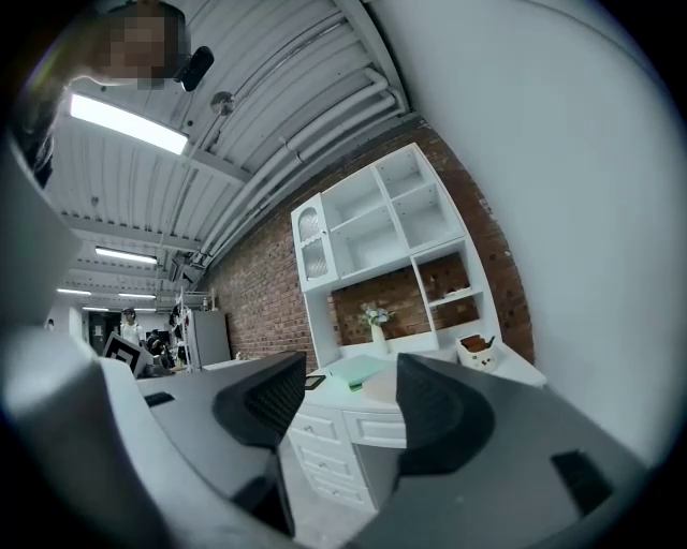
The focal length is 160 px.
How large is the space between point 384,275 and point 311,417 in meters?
0.917

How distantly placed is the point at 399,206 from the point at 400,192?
242mm

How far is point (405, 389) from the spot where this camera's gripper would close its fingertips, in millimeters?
50

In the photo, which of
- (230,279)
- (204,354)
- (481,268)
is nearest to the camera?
(481,268)

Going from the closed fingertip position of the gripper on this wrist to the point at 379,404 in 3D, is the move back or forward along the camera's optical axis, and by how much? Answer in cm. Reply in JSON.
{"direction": "forward", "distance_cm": 31.6}

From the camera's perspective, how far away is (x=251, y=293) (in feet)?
6.319

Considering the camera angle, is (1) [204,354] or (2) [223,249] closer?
(1) [204,354]

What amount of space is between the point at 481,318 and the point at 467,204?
719 millimetres

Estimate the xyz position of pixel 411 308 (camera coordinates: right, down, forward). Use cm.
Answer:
(41.8, 20.8, 100.4)

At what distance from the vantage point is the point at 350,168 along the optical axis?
1.338 metres

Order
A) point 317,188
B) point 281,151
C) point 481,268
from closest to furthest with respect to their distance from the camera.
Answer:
point 481,268, point 281,151, point 317,188

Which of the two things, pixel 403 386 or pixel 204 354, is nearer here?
pixel 403 386

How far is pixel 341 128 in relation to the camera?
1.093 m

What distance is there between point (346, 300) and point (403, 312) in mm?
437

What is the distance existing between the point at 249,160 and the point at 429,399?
2148 millimetres

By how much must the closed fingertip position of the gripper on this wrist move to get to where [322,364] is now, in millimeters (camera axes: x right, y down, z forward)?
(-153, 515, 861)

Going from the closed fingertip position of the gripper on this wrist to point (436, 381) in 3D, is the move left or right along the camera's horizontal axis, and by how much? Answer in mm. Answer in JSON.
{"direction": "right", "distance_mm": 46}

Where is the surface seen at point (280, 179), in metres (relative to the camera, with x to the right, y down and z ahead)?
(-0.691, -1.006, 1.470)

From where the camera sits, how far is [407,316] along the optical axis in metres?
1.010

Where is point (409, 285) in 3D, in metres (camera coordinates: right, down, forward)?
(0.408, 0.062, 1.024)

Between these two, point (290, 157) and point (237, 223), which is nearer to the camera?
point (290, 157)

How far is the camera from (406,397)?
8.1 centimetres

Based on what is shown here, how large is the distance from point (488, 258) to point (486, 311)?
38.4 cm

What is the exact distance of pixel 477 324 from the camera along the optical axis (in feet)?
2.417

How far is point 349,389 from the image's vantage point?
57.8 centimetres

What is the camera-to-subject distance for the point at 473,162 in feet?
2.361

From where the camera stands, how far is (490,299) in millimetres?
562
